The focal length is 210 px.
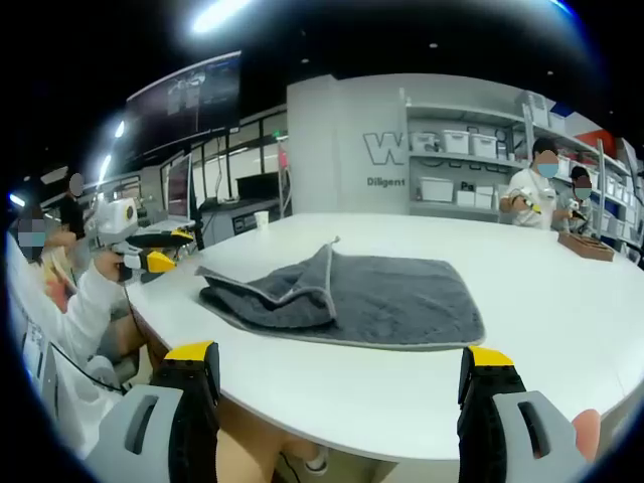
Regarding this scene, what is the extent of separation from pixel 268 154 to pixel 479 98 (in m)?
3.679

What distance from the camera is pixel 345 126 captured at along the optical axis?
8.630ft

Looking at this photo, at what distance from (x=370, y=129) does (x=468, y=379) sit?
10.046 ft

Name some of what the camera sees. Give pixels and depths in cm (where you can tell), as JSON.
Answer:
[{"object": "small cup", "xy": [262, 219], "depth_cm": 99.2}, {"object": "table", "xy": [543, 302]}]

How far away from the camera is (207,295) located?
404 mm

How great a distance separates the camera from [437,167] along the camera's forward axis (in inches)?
94.94

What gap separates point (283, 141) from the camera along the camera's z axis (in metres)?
3.265

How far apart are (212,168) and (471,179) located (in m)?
5.051

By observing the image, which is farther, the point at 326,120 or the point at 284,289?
the point at 326,120

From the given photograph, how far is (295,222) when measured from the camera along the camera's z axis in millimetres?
1118

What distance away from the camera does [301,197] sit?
3.034m

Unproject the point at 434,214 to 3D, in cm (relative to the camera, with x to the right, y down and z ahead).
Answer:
(129.1, -46.6, 247.4)

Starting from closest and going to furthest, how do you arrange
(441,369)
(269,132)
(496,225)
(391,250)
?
1. (441,369)
2. (391,250)
3. (496,225)
4. (269,132)

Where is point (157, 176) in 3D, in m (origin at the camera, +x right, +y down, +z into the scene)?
(-4.712, -2.010, 3.987)

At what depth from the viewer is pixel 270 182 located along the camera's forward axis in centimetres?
328.2

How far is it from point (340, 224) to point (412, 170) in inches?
81.09

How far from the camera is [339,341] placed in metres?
0.281
